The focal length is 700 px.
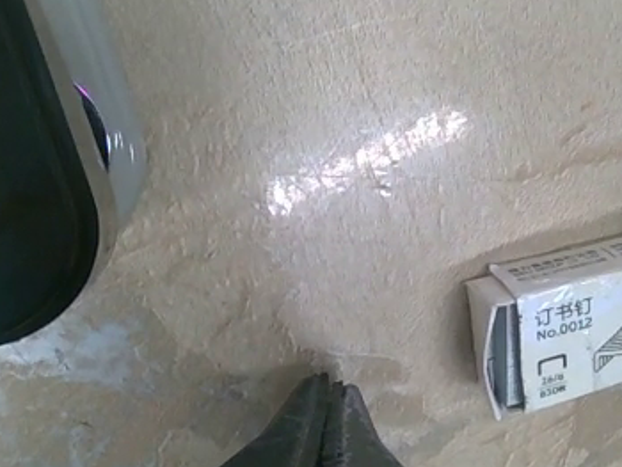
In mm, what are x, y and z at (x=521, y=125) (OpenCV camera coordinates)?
(45, -23, 145)

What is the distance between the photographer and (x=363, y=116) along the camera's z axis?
13.7cm

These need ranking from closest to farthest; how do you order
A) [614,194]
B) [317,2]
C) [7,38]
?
[7,38], [317,2], [614,194]

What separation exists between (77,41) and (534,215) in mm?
98

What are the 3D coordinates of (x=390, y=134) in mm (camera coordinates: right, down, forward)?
(16, -20, 139)

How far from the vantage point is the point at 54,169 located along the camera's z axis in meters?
0.070

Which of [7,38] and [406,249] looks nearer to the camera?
[7,38]

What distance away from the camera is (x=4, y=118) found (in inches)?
2.68

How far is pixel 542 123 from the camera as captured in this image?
0.479 feet

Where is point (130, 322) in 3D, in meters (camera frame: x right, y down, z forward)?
(-0.035, 0.018, 0.139)

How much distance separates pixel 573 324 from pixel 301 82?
0.075 metres

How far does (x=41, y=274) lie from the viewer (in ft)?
0.235

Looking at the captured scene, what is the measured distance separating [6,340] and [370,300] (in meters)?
0.088

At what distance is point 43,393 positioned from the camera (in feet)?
0.457

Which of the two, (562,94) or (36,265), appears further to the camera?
(562,94)

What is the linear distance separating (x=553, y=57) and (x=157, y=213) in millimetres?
86

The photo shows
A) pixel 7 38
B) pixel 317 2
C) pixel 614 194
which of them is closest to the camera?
pixel 7 38

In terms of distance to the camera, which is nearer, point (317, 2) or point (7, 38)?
point (7, 38)

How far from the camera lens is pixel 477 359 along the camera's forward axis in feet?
0.515

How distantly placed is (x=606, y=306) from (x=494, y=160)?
0.130 feet

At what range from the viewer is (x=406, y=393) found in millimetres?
159

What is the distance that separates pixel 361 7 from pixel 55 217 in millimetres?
80

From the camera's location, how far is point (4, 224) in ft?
0.228
